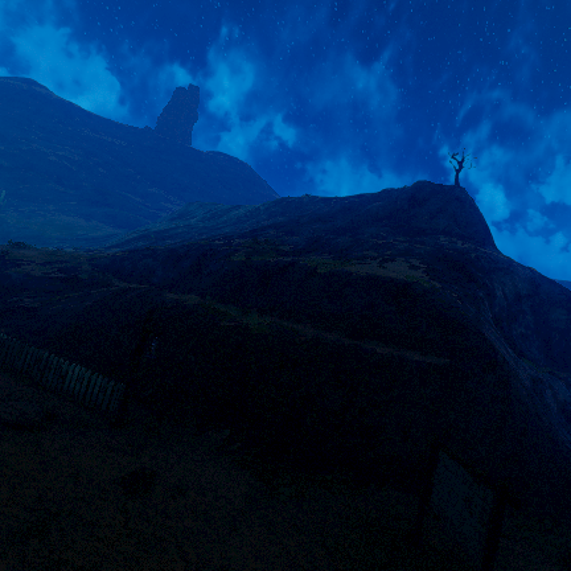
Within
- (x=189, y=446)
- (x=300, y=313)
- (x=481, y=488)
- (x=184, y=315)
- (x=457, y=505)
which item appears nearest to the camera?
(x=481, y=488)

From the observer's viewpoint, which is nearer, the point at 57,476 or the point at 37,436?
the point at 57,476

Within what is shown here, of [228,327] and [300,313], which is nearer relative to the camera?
[228,327]

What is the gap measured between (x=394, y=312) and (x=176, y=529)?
11.9 metres

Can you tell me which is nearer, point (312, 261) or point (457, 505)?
point (457, 505)

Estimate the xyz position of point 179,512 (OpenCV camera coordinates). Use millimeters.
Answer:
(-1902, 4076, 7829)

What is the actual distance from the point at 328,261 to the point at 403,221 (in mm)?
17640

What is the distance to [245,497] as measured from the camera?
29.8 ft

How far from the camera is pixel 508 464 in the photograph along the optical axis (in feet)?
43.0

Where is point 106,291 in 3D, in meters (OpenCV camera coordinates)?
(-9.33, 0.26, 22.43)

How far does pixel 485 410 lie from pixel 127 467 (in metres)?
10.9

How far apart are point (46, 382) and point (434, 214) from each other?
32737 millimetres

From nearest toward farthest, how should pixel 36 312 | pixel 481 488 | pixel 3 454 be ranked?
1. pixel 481 488
2. pixel 3 454
3. pixel 36 312

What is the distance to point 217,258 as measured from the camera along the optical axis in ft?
85.4

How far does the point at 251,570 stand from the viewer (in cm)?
666

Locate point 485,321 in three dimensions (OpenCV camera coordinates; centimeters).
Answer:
(977, 173, 2039)

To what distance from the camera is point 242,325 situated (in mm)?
15056

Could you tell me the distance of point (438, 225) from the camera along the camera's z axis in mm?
35109

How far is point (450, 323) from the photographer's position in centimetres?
1662

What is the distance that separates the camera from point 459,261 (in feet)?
86.5

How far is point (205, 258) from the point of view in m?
27.6

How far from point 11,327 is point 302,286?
12529 mm

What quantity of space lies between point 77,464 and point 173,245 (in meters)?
31.1
